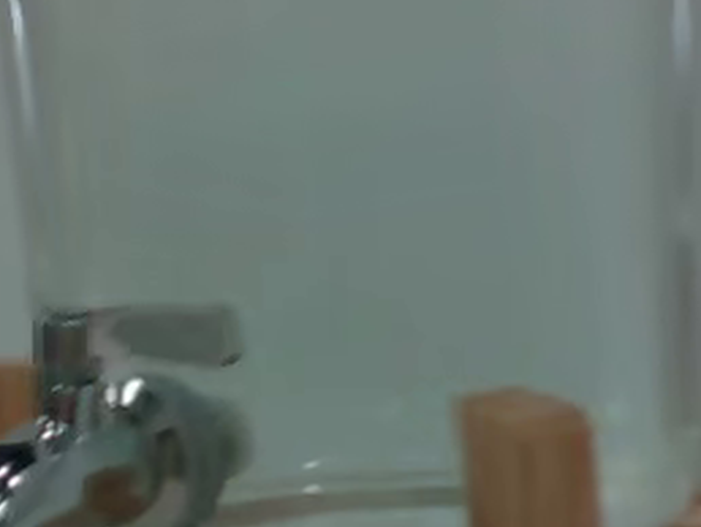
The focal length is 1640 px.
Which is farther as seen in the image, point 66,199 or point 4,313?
point 4,313

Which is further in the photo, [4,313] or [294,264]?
[4,313]

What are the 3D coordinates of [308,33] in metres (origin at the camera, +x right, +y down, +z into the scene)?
(-0.008, -0.045, 0.332)

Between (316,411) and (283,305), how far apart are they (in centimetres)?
2.3

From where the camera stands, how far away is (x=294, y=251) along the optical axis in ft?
1.100

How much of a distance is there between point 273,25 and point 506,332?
78 millimetres

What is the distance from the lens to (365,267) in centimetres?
33.5

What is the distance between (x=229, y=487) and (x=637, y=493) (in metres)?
0.089

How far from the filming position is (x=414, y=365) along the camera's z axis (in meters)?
0.336

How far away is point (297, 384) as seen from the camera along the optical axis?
0.338 m

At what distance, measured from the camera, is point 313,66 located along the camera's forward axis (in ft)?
1.090

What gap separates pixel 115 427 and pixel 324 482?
0.150ft

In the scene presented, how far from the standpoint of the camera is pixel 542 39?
0.340m

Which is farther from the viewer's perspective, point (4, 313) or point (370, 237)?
point (4, 313)

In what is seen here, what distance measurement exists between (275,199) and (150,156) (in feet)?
0.092

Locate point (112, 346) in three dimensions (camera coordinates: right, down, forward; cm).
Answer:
(-4.8, 1.7, 33.3)

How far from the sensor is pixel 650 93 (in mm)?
354

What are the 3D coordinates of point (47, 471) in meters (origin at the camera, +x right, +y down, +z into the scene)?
(-0.060, 0.041, 0.320)

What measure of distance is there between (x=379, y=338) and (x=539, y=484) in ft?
0.161

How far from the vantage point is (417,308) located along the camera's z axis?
1.102 feet

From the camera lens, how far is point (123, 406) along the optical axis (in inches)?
12.95
